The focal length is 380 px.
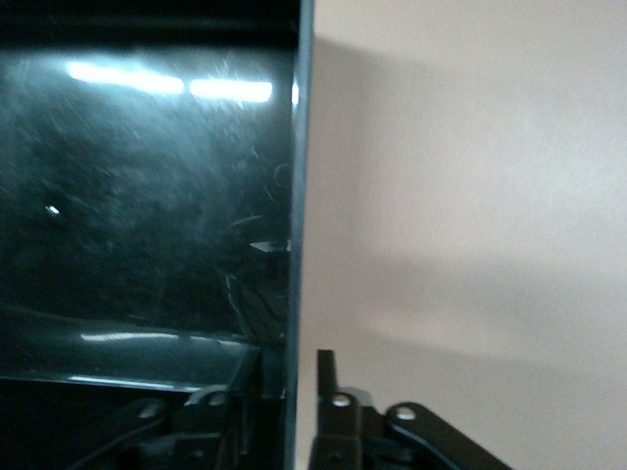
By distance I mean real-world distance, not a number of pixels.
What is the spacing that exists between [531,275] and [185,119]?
22.2cm

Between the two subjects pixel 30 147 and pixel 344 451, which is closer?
pixel 344 451

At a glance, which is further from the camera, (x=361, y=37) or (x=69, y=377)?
(x=69, y=377)

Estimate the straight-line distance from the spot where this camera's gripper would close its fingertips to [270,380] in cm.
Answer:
8.0

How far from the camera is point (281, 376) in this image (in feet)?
0.77

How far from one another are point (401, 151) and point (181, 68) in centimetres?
13.3

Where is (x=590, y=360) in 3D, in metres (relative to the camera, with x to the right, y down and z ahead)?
(0.167, 0.076, 0.228)

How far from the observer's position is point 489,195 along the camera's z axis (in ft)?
0.71

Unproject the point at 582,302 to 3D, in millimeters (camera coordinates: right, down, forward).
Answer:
(158, 39, 223)

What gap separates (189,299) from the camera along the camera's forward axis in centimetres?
23.3

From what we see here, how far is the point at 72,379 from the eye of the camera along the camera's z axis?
0.24m

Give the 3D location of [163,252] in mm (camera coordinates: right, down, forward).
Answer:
(-93, 10, 230)

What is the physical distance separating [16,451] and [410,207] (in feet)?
0.82

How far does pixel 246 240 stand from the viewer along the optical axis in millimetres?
226

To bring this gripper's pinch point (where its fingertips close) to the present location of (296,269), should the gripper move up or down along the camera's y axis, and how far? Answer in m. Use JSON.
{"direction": "up", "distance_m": 0.041}

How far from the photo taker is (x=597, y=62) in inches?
8.00

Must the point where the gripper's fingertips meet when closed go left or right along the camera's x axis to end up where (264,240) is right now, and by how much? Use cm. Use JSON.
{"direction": "left", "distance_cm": 2.0}

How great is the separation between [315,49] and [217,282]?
0.480 feet

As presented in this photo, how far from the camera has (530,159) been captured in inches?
8.37

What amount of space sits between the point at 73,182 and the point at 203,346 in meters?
0.13

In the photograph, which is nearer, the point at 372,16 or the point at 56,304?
the point at 372,16

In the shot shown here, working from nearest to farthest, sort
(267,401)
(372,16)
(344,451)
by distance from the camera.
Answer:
(344,451), (372,16), (267,401)

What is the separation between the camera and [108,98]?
217 millimetres

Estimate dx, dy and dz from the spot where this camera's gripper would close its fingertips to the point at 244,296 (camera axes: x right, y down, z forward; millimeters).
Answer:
(-32, -24, 66)

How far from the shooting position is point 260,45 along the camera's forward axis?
0.21 meters

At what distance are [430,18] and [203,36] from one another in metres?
0.12

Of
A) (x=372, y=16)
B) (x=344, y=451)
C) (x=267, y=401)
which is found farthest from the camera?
(x=267, y=401)
